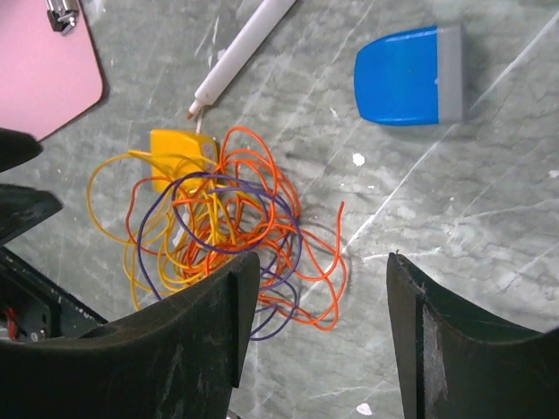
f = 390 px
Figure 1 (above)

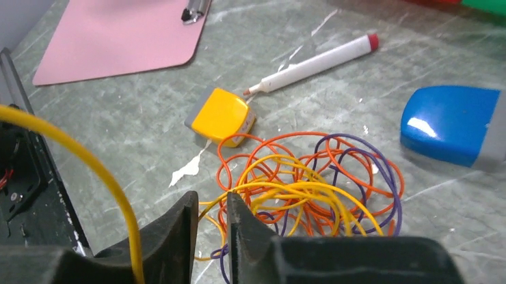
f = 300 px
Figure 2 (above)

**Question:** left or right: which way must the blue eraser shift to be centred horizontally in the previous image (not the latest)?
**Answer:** left

